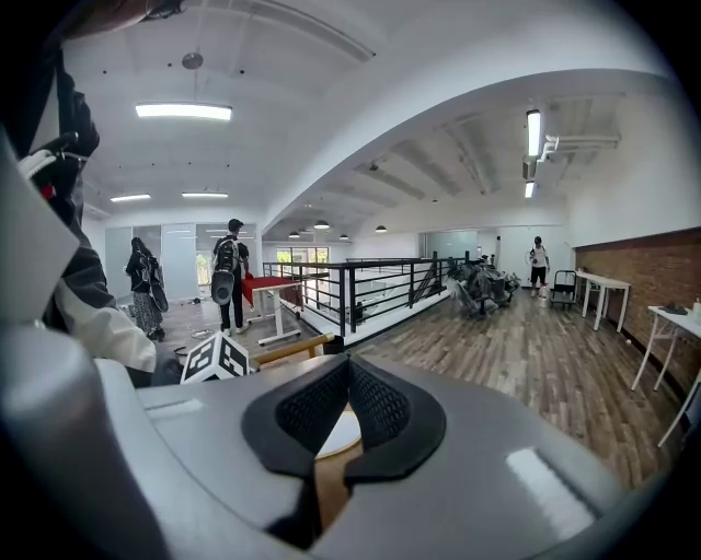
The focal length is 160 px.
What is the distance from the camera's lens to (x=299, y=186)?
2.563m

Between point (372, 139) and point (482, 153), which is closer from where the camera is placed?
point (372, 139)

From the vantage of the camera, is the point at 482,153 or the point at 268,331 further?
the point at 482,153

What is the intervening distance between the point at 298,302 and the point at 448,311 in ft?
9.035

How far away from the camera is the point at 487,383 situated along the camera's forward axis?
102.4 cm

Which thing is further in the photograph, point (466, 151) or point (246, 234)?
point (246, 234)

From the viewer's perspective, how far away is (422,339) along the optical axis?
77.34 inches

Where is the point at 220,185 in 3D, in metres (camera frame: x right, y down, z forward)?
(-4.210, -2.852, 4.159)

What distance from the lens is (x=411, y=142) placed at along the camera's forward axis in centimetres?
284.1

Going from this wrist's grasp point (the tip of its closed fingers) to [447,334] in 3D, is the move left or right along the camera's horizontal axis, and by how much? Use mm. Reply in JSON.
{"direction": "right", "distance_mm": 1364}

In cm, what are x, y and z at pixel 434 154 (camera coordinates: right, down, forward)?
(197.4, -279.4, 314.8)

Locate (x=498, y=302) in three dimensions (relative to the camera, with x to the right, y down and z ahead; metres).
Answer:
(3.046, 0.605, 2.687)

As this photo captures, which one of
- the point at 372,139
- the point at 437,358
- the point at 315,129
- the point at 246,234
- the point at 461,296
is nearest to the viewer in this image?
the point at 372,139

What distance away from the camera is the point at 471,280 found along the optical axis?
3.918m

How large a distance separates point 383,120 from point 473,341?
103.58 inches

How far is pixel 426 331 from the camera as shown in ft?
7.143

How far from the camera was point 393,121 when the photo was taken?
1051mm

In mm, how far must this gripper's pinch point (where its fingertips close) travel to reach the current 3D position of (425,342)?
2172

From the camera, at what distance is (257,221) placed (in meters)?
5.026

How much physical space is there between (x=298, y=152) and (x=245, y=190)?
320.8cm

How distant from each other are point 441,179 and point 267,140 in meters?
4.855

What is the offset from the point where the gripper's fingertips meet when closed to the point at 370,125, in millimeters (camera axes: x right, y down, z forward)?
(199, -1457, 1140)

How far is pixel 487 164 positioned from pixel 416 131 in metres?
3.704

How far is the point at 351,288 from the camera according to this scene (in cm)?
199.0

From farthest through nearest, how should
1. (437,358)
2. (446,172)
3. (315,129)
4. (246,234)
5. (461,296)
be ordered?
1. (246,234)
2. (446,172)
3. (461,296)
4. (315,129)
5. (437,358)

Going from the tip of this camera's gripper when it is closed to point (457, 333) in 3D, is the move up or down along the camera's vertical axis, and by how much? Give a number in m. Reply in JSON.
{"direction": "down", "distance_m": 0.802}

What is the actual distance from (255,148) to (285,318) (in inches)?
151.70
